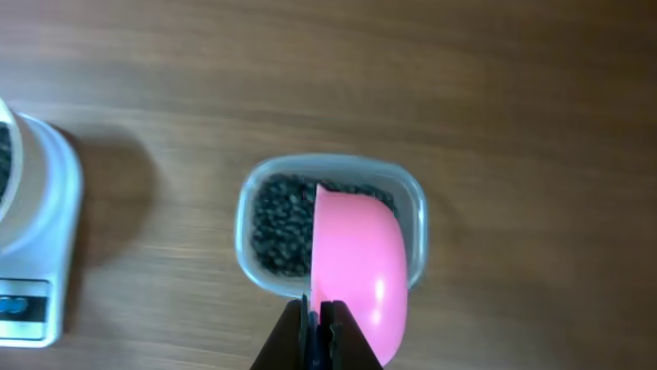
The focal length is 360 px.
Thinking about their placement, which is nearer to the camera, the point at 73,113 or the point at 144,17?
the point at 73,113

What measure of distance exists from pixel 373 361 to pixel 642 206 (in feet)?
1.58

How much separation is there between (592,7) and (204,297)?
559mm

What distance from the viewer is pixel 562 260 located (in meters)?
0.39

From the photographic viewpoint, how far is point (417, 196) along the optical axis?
1.032ft

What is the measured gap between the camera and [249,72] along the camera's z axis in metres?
0.40

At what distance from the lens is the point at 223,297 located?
353mm

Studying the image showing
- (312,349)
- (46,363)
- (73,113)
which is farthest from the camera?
(73,113)

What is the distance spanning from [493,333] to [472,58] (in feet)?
0.99

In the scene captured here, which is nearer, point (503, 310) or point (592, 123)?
point (503, 310)

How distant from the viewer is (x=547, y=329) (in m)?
0.37

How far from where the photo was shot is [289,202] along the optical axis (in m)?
0.31

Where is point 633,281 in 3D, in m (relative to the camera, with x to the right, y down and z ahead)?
(0.324, 0.103, 0.388)

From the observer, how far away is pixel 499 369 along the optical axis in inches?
14.24

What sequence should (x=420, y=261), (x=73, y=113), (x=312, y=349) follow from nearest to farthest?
(x=312, y=349) < (x=420, y=261) < (x=73, y=113)

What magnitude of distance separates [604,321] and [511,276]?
106 mm

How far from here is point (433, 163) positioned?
1.297 ft

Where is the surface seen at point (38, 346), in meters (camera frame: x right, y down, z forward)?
(-0.266, 0.148, 0.319)

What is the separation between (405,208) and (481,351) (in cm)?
17.0

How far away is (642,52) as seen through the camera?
43.8 cm

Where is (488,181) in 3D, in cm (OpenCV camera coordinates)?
(17.5, -0.4, 39.7)

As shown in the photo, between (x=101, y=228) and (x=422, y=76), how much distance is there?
1.248 feet
